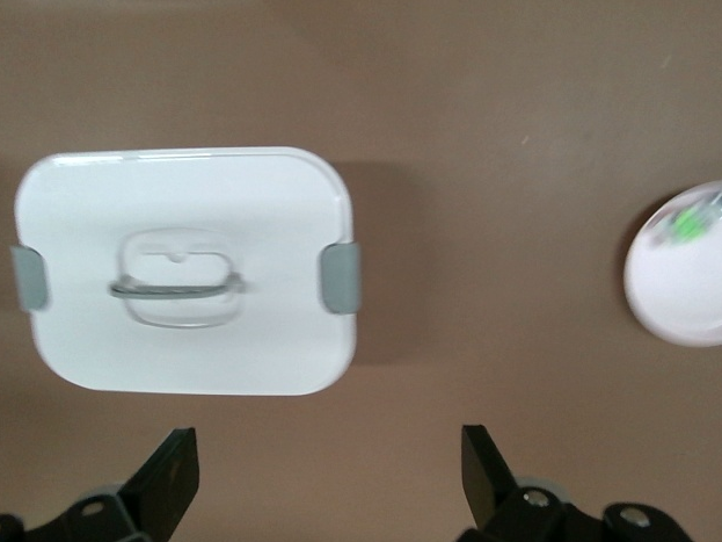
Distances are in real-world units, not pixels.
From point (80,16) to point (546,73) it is 21.9 inches.
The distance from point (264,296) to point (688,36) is 20.9 inches.
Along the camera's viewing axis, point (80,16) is 21.1 inches out.
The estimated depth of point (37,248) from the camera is 17.0 inches.
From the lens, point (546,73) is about 19.9 inches away.
